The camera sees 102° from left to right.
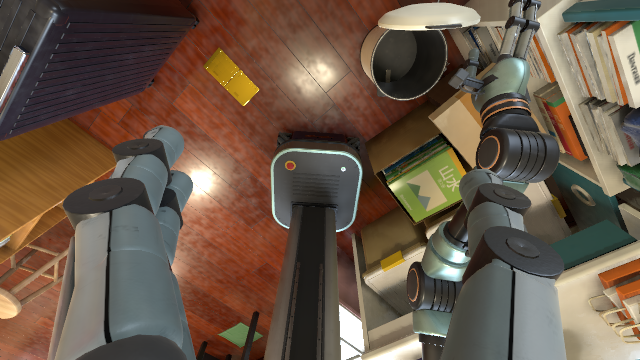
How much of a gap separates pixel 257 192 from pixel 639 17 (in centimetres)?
146.9

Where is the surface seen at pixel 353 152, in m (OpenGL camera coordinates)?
(0.150, 0.123, -1.167)

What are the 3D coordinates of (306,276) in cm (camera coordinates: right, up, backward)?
(-4.6, -33.2, -89.9)

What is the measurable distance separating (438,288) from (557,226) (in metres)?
1.034

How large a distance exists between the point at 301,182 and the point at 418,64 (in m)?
0.708

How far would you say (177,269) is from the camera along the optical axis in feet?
6.219

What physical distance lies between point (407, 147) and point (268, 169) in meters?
0.763

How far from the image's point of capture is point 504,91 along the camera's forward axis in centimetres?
37.4

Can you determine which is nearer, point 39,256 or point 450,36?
point 450,36

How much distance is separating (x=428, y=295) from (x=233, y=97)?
3.845 ft

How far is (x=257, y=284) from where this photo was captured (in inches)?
76.97

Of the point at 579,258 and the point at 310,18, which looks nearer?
the point at 579,258

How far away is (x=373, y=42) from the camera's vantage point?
0.897 m

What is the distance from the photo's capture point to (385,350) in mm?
1003

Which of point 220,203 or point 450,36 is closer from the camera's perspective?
point 450,36

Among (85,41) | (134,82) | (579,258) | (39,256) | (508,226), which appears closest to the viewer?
(508,226)

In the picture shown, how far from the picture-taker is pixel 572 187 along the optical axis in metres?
1.013

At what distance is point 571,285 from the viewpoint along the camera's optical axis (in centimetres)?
78.0

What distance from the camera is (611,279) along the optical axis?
2.377ft

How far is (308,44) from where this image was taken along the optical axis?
1145mm

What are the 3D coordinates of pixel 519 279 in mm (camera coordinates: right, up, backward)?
(49, -25, -64)

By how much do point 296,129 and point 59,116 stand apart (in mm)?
869

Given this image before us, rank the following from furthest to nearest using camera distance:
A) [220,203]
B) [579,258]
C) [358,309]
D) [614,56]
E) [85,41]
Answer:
[220,203], [358,309], [579,258], [85,41], [614,56]
